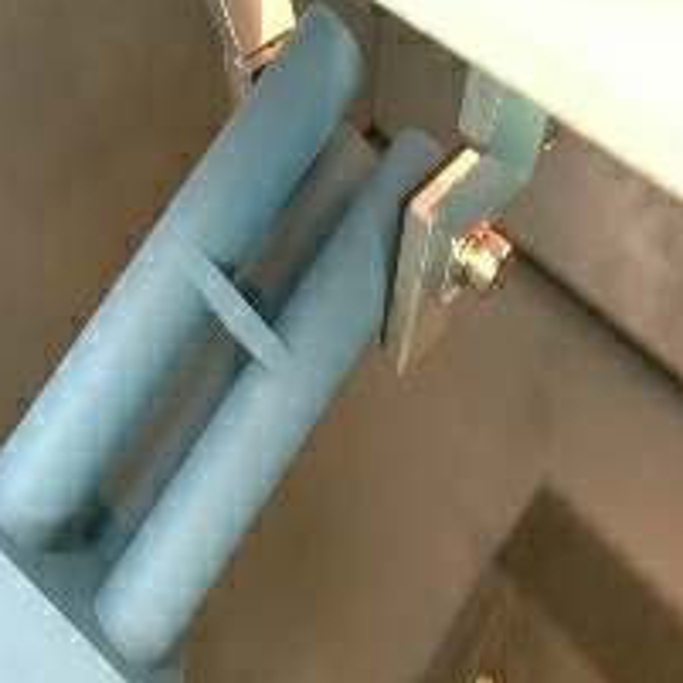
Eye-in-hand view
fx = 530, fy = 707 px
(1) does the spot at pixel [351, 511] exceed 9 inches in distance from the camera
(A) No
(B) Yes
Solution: B
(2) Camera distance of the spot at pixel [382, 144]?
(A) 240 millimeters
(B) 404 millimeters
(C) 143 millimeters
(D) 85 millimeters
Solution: B
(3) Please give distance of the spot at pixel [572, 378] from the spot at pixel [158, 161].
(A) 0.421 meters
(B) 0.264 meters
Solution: B
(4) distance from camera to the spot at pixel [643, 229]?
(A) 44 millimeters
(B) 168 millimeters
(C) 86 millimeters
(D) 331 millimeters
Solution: D
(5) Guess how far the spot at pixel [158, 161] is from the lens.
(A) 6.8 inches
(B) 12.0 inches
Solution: B
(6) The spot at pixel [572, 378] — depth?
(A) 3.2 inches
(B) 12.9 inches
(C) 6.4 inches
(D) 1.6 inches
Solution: B
